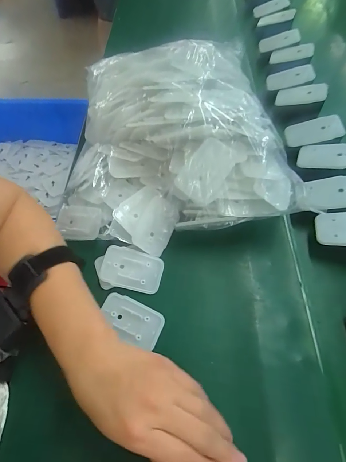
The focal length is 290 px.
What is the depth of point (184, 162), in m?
0.33
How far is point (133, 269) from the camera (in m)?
0.33
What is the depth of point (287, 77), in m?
0.47
